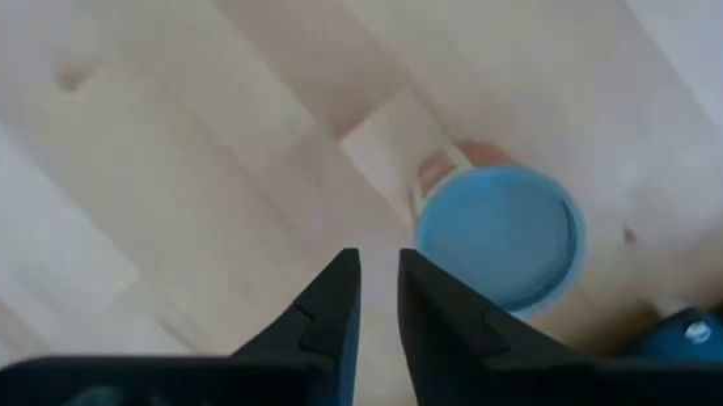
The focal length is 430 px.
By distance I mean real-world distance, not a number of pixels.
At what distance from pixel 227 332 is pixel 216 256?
50 millimetres

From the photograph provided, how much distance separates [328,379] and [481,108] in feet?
0.603

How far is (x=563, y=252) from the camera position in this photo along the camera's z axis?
168mm

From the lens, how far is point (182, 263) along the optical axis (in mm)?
246

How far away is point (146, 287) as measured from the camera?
25.2 cm

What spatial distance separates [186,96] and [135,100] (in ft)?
0.097

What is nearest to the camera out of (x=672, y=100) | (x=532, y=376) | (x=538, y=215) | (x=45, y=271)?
(x=532, y=376)

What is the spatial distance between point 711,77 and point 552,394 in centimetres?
21.7

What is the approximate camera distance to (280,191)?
0.228 metres

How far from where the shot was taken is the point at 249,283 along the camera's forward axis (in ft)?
0.807

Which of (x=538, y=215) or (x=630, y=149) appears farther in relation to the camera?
(x=630, y=149)

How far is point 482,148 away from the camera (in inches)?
8.41

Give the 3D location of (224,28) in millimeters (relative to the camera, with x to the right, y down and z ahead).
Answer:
(-69, -88, 205)

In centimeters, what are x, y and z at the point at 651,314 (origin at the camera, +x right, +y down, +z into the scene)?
(15.3, 5.9, 23.3)

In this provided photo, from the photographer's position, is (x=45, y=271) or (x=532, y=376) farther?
(x=45, y=271)

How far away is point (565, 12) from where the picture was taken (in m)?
0.193

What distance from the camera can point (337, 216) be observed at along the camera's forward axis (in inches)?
9.05
